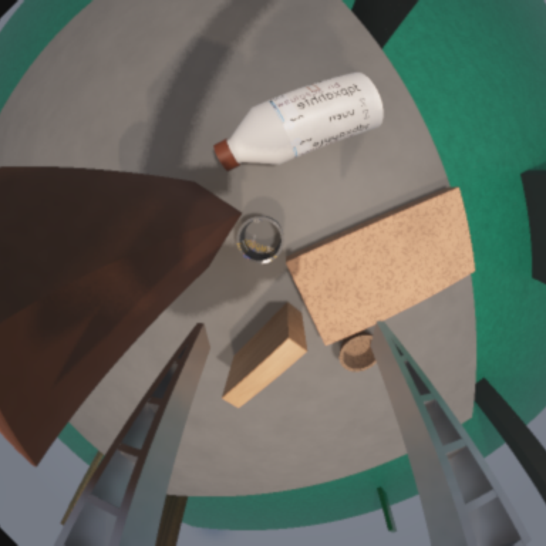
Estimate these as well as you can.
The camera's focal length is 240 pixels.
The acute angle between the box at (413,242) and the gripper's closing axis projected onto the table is 24°.
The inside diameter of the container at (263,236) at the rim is 0.040 metres.
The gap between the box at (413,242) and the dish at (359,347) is 0.006 metres.
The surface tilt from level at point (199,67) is 0°.
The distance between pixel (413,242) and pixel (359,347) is 0.152 metres.
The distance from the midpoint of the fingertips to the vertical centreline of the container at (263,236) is 0.038 metres.
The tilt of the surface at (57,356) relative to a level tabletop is 90°.
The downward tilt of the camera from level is 72°.
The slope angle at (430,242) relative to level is 0°.
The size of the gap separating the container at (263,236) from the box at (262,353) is 0.058 metres.
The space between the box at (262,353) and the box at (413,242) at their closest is 0.011 metres.
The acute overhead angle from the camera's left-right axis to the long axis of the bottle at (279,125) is 26°.
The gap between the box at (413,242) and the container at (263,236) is 0.011 metres.
